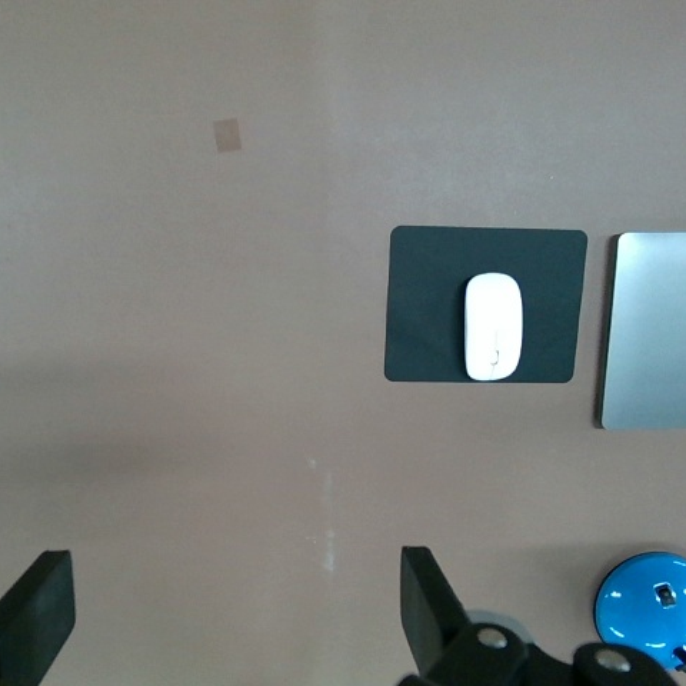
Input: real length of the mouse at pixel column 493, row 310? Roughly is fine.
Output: My estimate is 11 centimetres.
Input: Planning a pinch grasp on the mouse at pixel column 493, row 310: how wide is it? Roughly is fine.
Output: It's about 6 centimetres across.
